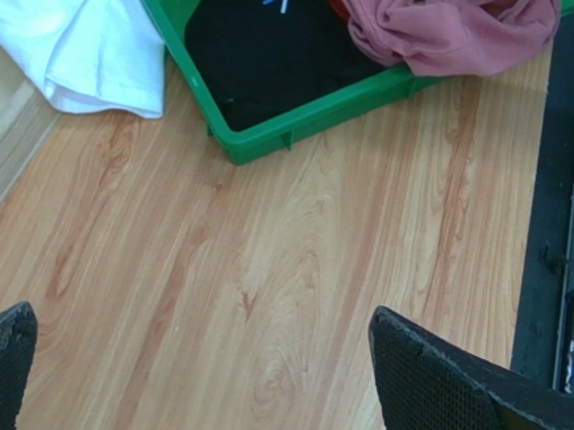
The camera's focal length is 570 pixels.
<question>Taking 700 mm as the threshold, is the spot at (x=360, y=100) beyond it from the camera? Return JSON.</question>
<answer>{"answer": false}</answer>
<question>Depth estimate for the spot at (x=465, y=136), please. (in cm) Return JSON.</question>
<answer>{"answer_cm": 55.0}</answer>
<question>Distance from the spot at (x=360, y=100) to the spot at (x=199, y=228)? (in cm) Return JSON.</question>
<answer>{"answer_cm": 17.7}</answer>
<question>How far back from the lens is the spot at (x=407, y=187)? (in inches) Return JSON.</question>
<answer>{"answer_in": 20.5}</answer>
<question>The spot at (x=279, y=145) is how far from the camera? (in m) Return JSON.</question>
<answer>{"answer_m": 0.518}</answer>
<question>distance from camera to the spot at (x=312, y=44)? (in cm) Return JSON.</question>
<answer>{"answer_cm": 53.3}</answer>
